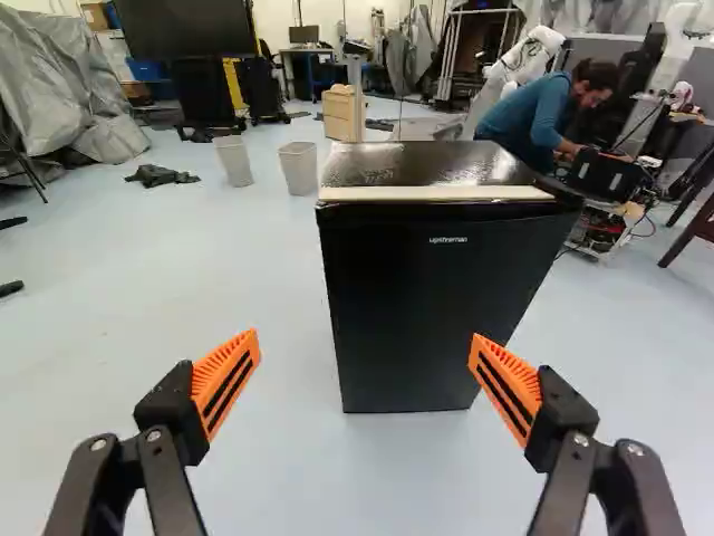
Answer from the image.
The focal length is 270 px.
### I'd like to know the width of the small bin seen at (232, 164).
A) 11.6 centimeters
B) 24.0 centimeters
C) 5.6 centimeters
B)

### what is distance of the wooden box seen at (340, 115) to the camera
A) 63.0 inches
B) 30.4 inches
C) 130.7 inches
C)

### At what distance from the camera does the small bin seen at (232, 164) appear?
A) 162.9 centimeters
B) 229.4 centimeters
B)

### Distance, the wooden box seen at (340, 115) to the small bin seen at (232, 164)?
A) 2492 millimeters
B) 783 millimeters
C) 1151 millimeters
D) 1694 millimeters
D)

